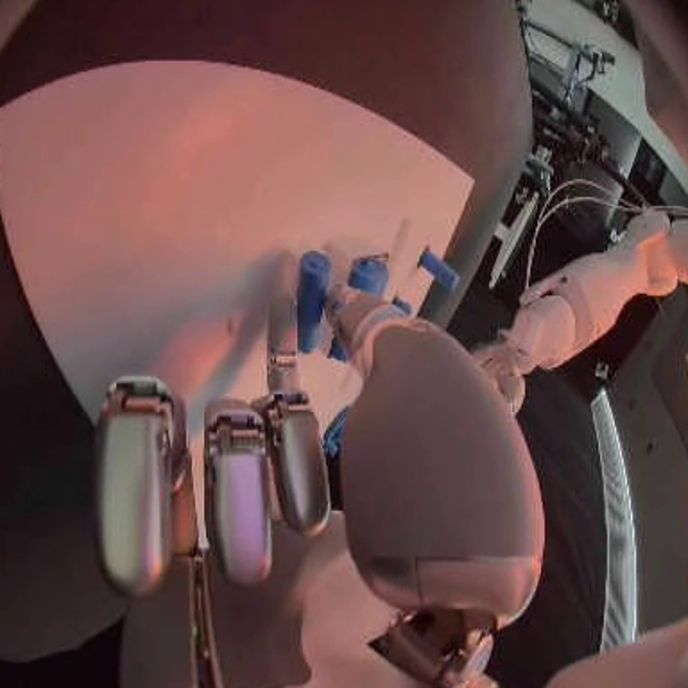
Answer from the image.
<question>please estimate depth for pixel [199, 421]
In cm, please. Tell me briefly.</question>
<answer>Pixel [199, 421] sits 13.3 cm from the camera.</answer>
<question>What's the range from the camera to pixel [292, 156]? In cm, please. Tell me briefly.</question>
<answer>Pixel [292, 156] sits 10.1 cm from the camera.</answer>
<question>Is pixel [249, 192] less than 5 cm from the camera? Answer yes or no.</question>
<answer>No</answer>
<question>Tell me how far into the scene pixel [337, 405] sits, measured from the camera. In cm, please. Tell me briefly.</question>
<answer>In this image, the depth of pixel [337, 405] is roughly 32.5 cm.</answer>
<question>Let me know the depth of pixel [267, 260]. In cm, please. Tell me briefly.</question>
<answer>In camera coordinates, pixel [267, 260] has a depth of 12.1 cm.</answer>
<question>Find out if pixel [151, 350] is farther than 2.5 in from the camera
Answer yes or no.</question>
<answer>Yes</answer>
